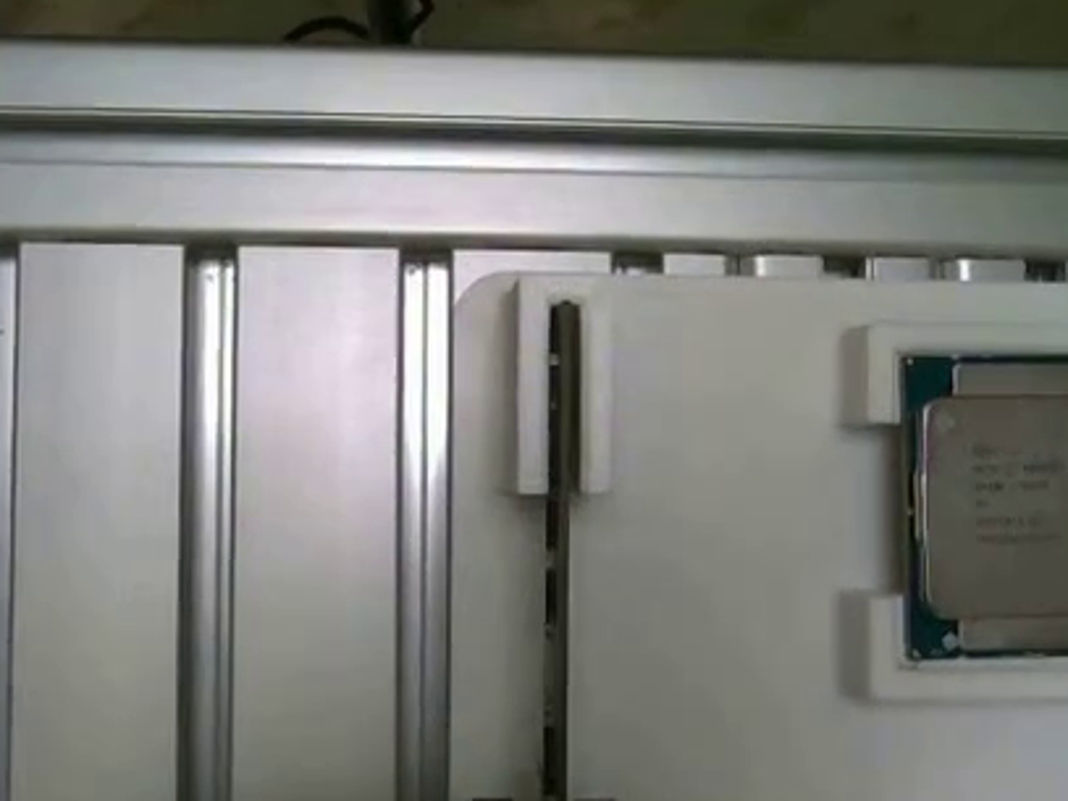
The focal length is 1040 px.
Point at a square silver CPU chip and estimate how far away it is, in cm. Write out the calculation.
Position in the image: (1035, 474)
Endpoints: (1032, 359), (1037, 651)
Apparent span = sqrt((1037 - 1032)^2 + (651 - 359)^2) = 292 px
Real span ≈ 4.9 cm
Distance = focal length * real span / apparent span = 1040 * 4.9 / 292 = 17.5 cm
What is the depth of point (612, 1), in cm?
107.7
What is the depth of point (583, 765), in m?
0.180
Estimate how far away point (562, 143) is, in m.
0.193
